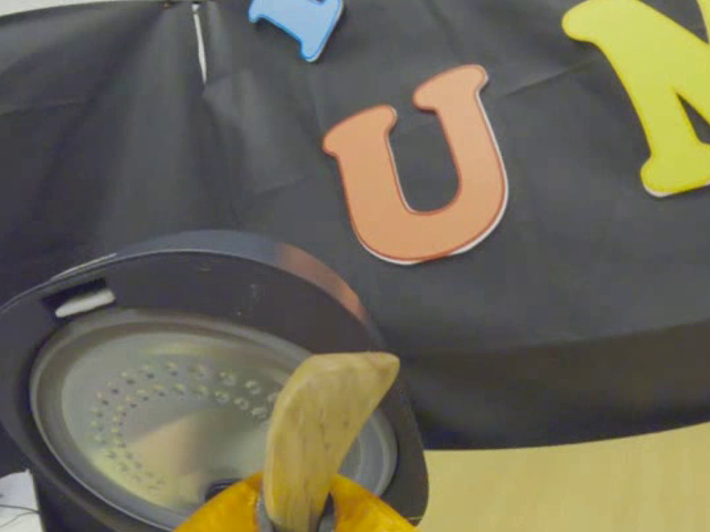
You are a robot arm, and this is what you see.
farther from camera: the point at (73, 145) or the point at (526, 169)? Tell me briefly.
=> I'd go with the point at (73, 145).
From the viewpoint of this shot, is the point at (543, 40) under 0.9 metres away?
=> yes
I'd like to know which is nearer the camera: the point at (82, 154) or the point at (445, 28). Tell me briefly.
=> Going with the point at (445, 28).
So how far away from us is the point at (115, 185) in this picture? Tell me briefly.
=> I'd estimate 0.825 metres.
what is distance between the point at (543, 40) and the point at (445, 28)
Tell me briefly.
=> 0.154 metres
